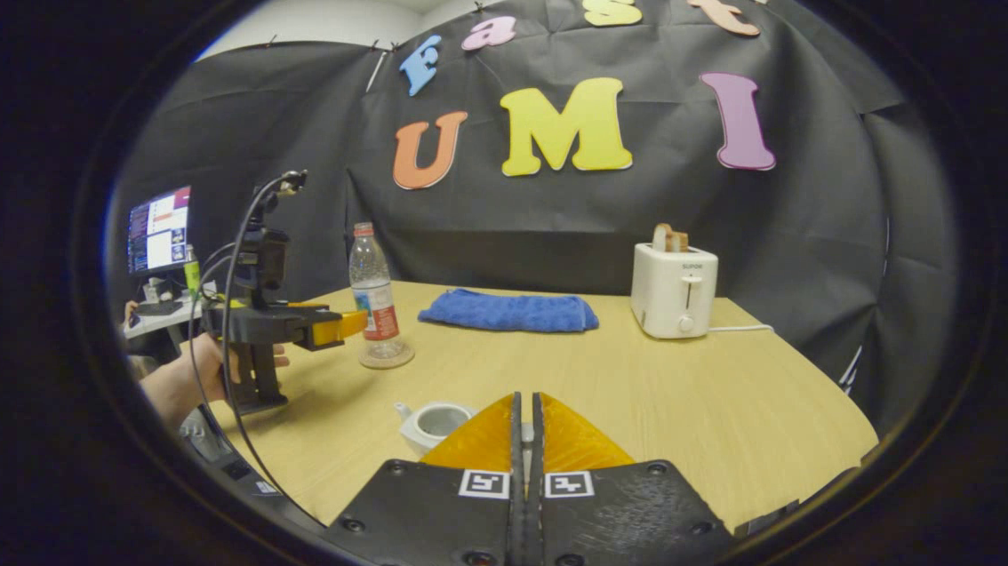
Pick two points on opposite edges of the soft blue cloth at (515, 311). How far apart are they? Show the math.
Actual size ≈ 33.8 cm
Endpoints: (431, 306), (596, 316)
Apparent size = √((596 − 431)² + (316 − 306)²) = 165 px
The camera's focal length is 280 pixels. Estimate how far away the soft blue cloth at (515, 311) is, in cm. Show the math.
Depth = focal length × actual size / apparent size = 280 × 33.8 / 165 = 57.4 cm
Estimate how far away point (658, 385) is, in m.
0.309
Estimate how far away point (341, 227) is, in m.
0.941
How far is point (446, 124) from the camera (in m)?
0.780
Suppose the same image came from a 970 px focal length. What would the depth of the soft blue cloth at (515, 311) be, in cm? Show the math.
Depth = focal length × actual size / apparent size = 970 × 33.8 / 165 = 198.7 cm
